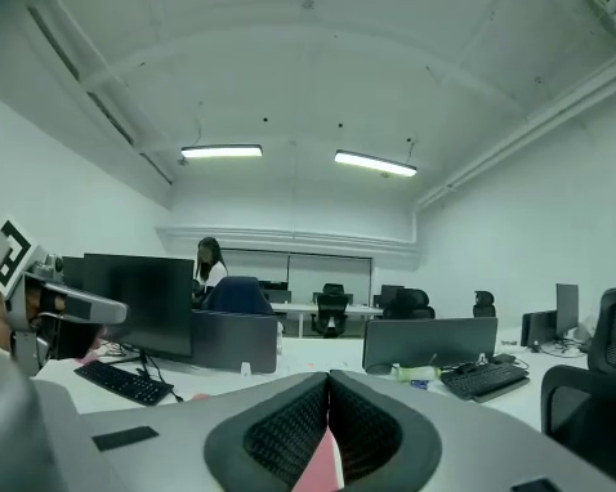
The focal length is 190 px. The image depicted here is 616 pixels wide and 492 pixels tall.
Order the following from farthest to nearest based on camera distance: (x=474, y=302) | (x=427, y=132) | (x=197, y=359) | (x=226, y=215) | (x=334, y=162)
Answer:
1. (x=226, y=215)
2. (x=334, y=162)
3. (x=427, y=132)
4. (x=474, y=302)
5. (x=197, y=359)

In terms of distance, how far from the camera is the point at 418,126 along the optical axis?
7.715 ft

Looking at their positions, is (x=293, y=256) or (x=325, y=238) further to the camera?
(x=293, y=256)

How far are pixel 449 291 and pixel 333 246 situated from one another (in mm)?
2242

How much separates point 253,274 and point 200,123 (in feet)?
9.572

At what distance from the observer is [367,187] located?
390.1 centimetres

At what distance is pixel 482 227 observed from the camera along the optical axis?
2.106m

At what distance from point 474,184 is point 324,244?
108.65 inches

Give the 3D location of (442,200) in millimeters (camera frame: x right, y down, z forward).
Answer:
(2397, -900, 3037)

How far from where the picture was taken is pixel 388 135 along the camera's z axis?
265.2 cm

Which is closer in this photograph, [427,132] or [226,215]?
[427,132]

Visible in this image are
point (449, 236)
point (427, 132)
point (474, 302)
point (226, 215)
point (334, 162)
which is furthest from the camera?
point (226, 215)

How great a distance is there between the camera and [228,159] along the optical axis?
137.94 inches

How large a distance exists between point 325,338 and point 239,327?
2.479 meters

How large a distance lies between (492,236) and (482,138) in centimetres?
153.4

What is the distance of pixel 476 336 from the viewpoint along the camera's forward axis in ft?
2.337

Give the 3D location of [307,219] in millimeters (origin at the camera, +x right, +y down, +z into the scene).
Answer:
(-16, -508, 3754)

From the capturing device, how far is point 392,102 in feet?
6.926

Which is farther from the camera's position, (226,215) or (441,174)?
(226,215)

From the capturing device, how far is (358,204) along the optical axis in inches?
149.82

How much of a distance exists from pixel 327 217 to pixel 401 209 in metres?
1.565

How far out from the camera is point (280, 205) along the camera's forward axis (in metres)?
3.817

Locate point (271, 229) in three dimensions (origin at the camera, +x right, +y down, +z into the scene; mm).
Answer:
(-653, -290, 3483)
